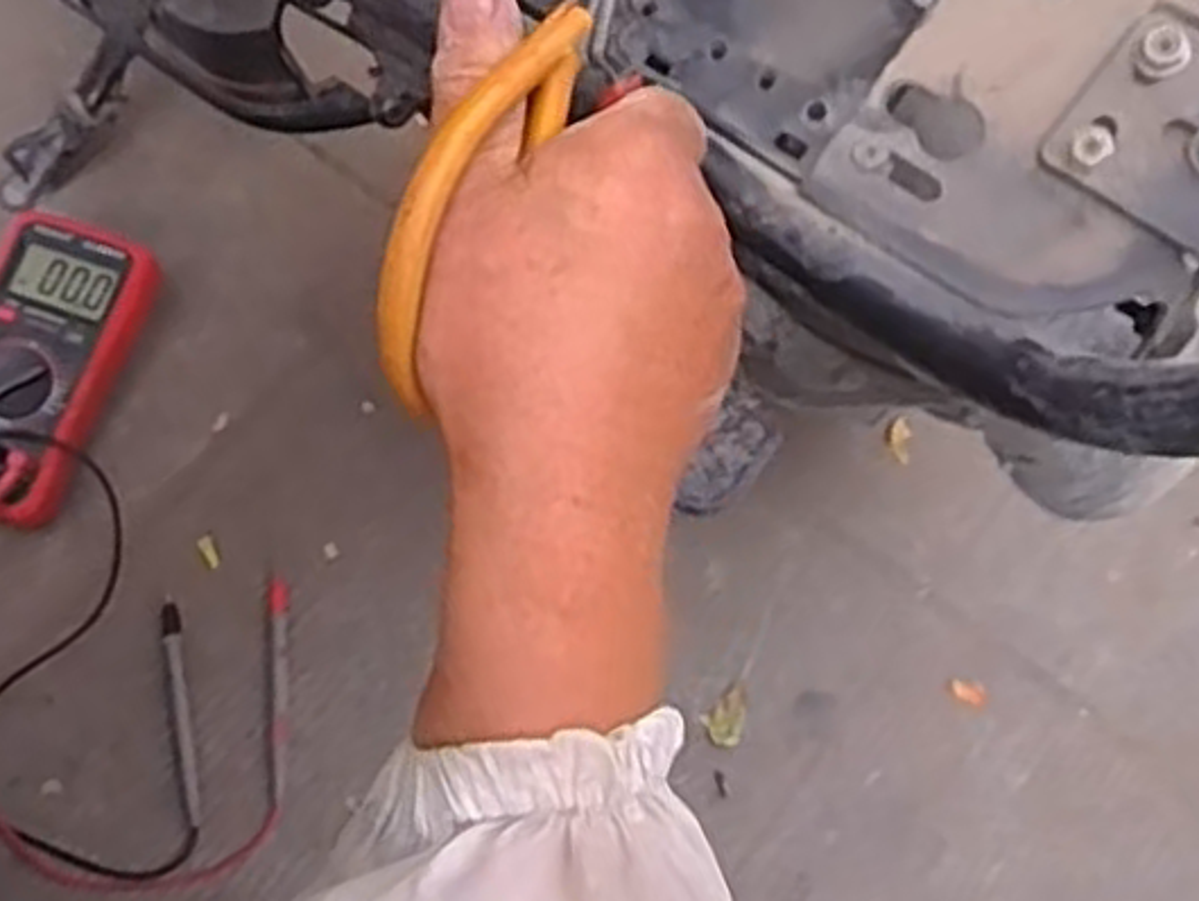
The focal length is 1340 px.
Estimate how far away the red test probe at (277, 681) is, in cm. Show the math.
Edges: (277, 577), (276, 810)
Real size ≈ 13.6 cm
Size in pixels = √((277 − 276)² + (810 − 577)²) = 233 px
Depth = focal length × real size ÷ size in pixels = 1340 × 13.6 ÷ 233 = 78.2 cm
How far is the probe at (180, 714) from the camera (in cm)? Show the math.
Edges: (168, 600), (194, 830)
Real size ≈ 13.3 cm
Size in pixels = √((194 − 168)² + (830 − 600)²) = 231 px
Depth = focal length × real size ÷ size in pixels = 1340 × 13.3 ÷ 231 = 77.2 cm
